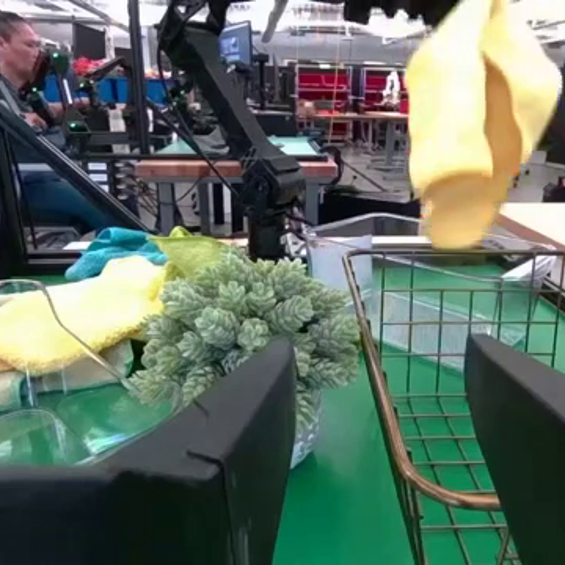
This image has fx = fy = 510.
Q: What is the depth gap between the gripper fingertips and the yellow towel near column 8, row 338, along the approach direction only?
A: That'd be 27.2 centimeters.
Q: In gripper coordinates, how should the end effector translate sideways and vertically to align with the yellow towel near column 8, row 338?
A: It's 27.3 centimeters left and 12.9 centimeters down in the gripper's frame.
